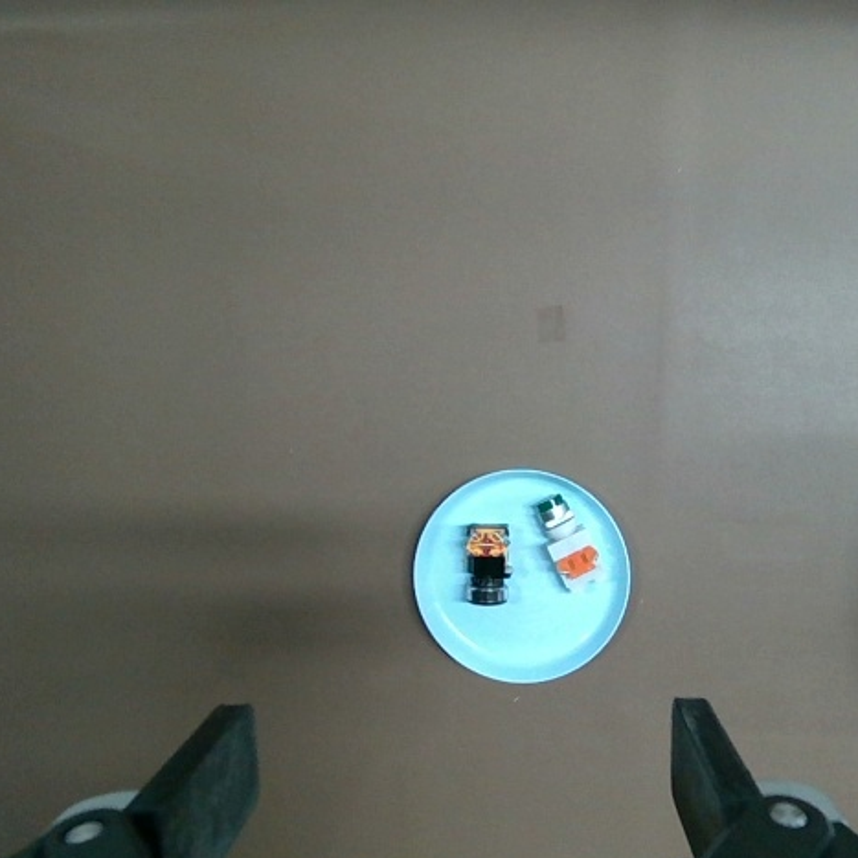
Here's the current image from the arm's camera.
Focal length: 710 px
[request] How big is the gap between the gripper tips and the switch at pixel (487, 561)?
Options: 1258 mm | 430 mm | 251 mm | 735 mm
[reply] 430 mm
